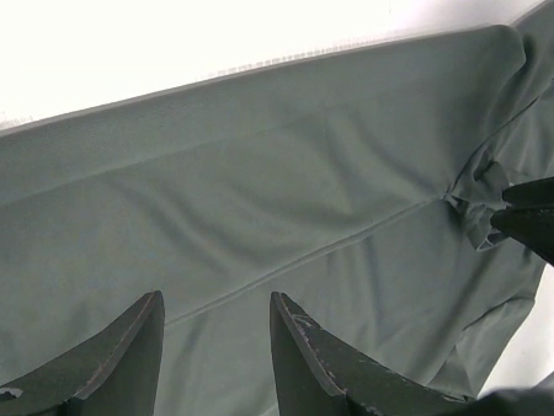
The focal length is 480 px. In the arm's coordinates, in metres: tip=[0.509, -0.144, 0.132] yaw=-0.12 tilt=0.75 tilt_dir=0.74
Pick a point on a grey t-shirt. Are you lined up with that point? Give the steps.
Grey t-shirt: at (193, 190)
Where the gripper would land if lowered straight down: (98, 216)
Offset right in the image ≈ 0.053 m
Offset up in the image ≈ 0.007 m
Image right, in the arm's axes = (cos(yaw), sin(yaw)) = (cos(-0.12), sin(-0.12)) = (0.993, -0.120)
Image up, in the arm's axes = (-sin(yaw), cos(yaw)) = (0.120, 0.993)
Move = offset right × image right + offset up × image up = 0.053 × (0.993, -0.120) + 0.007 × (0.120, 0.993) = (0.053, 0.001) m
Goal = tip + move = (0.509, -0.144) + (0.053, 0.001) = (0.562, -0.143) m
Distance to move = √(0.053² + 0.001²) = 0.053 m
Lined up (within 0.02 m)? 0.053 ≥ 0.02, so no
